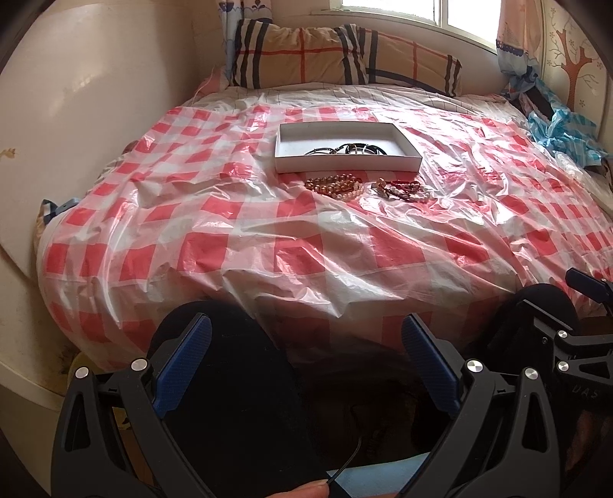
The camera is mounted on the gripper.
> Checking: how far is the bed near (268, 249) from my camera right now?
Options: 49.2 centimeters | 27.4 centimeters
27.4 centimeters
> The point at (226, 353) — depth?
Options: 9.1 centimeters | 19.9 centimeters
19.9 centimeters
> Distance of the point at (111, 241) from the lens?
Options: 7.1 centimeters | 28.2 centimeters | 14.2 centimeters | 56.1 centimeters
28.2 centimeters
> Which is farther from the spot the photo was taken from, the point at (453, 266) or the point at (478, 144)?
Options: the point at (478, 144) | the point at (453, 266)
the point at (478, 144)
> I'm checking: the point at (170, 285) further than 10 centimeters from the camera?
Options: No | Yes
Yes
